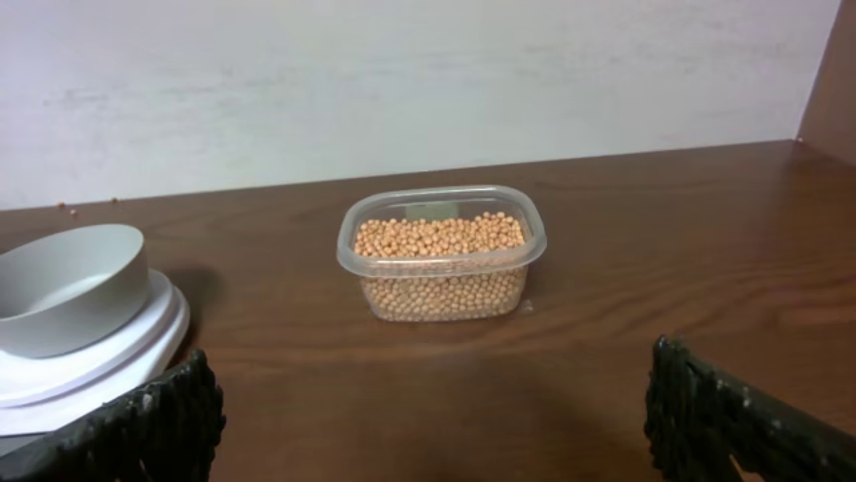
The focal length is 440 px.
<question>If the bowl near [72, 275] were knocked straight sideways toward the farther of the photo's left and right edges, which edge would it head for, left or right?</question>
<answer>Right.</answer>
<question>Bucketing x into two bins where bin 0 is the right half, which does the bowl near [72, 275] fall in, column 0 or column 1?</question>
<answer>Column 1.</answer>
